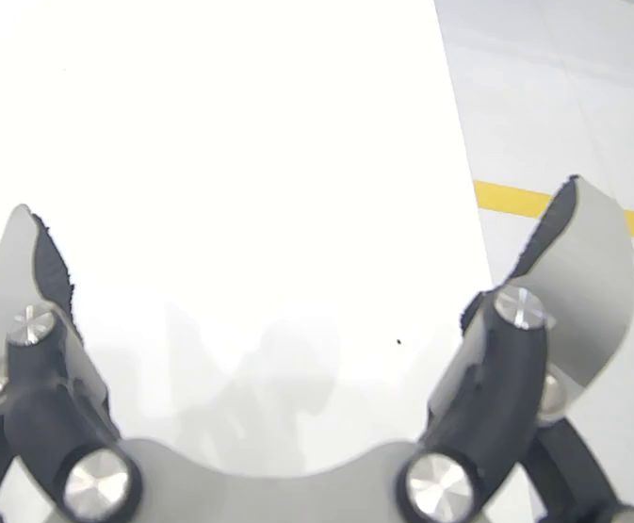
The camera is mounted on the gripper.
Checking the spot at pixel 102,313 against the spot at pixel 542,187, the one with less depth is the spot at pixel 102,313.
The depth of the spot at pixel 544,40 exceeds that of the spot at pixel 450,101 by one hundred thirty-eight centimetres.
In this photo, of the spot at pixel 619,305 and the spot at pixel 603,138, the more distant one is the spot at pixel 603,138.
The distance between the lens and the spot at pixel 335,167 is twenty-eight centimetres.
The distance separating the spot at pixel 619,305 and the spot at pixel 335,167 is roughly twenty-one centimetres.
